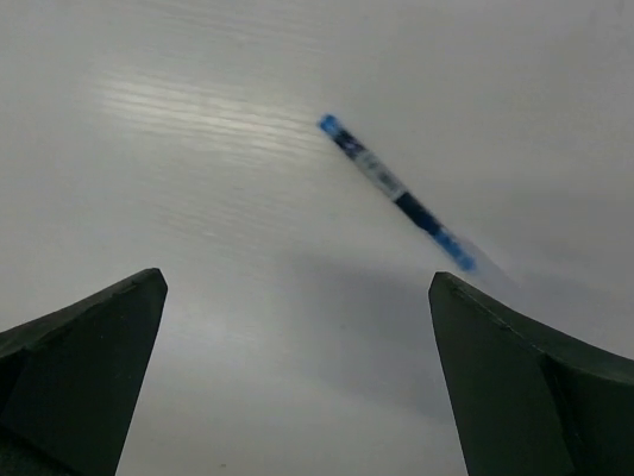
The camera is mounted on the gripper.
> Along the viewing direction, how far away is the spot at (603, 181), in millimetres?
~239 millimetres.
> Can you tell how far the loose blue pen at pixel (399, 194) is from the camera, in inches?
~9.7 inches.
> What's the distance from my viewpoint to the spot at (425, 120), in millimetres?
~246 millimetres.
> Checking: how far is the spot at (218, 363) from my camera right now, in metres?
~0.277 metres.
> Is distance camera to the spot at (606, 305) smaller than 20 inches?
Yes.
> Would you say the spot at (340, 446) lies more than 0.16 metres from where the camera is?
Yes.
